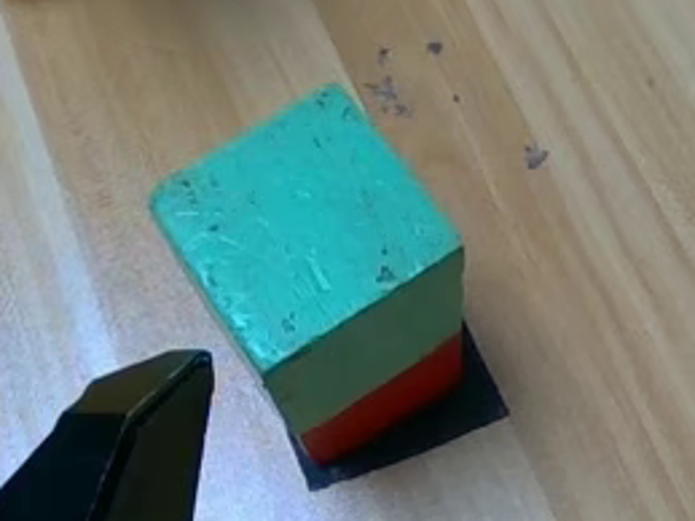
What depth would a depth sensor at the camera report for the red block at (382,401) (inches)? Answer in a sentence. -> The red block at (382,401) sits 9.1 inches from the camera.
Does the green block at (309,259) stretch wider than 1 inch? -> yes
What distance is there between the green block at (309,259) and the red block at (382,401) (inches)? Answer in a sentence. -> The estimated distance from the red block at (382,401) to the green block at (309,259) is 2.2 inches.
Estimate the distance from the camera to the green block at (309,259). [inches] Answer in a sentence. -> Along the camera's viewing axis, the green block at (309,259) is 7.2 inches out.
